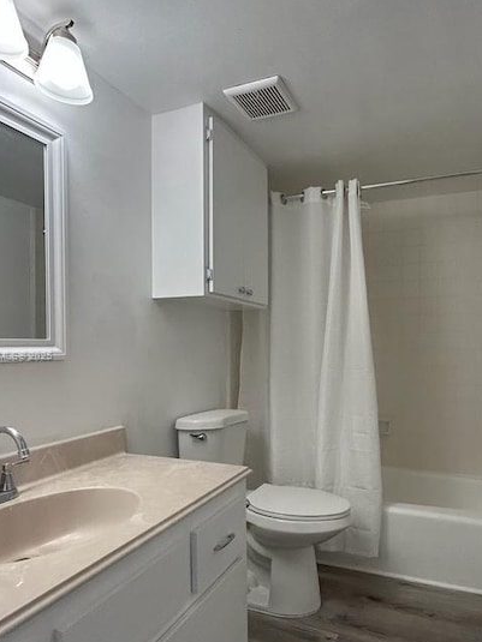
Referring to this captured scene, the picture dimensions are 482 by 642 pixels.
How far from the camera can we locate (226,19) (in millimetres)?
1298

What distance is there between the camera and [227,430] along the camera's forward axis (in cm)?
193

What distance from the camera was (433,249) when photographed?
272 centimetres

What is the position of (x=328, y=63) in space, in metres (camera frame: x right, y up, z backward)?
(0.30, 0.85, -1.44)

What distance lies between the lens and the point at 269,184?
2.57m

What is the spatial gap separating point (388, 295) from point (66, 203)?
7.03 ft

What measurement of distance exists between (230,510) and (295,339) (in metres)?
1.24

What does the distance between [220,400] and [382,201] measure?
1.75 meters

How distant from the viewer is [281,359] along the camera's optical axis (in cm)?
228

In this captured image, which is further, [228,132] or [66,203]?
[228,132]

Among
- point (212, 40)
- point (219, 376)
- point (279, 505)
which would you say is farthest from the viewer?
point (219, 376)

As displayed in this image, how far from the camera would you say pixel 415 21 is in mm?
1240

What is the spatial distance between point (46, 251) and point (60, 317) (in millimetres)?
206

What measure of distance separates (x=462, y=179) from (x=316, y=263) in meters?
1.08

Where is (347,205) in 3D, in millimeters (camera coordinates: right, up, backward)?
(569, 592, -2187)

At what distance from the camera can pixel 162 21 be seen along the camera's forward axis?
4.36 feet

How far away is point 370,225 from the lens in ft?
9.65

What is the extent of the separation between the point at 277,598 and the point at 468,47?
7.16ft

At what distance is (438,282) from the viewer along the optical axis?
2700 mm

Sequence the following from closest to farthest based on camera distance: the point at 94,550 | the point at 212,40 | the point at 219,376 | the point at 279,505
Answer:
the point at 94,550 → the point at 212,40 → the point at 279,505 → the point at 219,376

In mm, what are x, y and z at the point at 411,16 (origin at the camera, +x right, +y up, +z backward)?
(494, 864, -1224)

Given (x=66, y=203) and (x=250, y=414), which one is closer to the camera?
(x=66, y=203)

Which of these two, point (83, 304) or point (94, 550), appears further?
point (83, 304)
